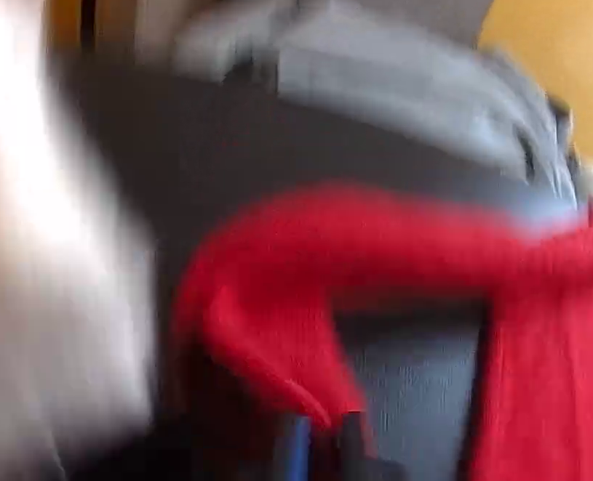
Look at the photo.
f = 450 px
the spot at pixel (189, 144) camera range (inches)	15.8
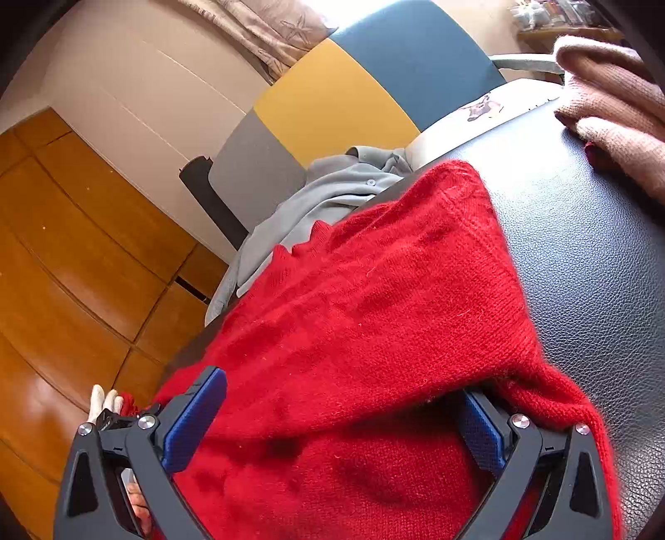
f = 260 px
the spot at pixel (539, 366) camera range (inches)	2.6
